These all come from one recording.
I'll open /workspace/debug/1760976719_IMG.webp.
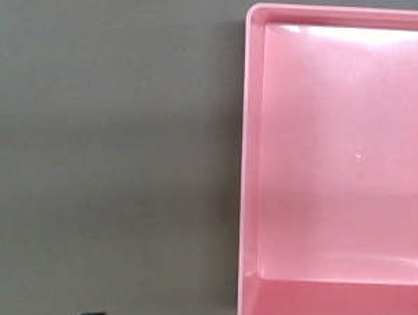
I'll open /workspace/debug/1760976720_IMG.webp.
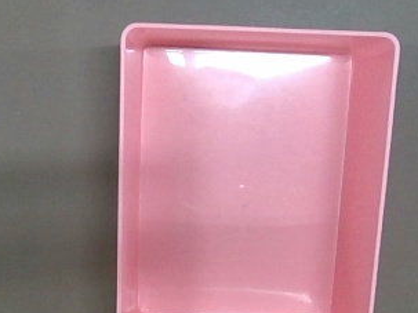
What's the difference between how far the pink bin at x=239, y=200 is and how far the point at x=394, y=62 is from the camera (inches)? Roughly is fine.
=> 4 inches
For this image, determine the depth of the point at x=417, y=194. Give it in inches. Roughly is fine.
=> 23 inches
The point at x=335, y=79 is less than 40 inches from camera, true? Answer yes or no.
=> yes
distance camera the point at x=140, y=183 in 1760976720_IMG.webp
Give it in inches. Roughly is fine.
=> 23 inches
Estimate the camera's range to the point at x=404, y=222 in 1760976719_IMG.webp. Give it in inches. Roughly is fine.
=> 23 inches
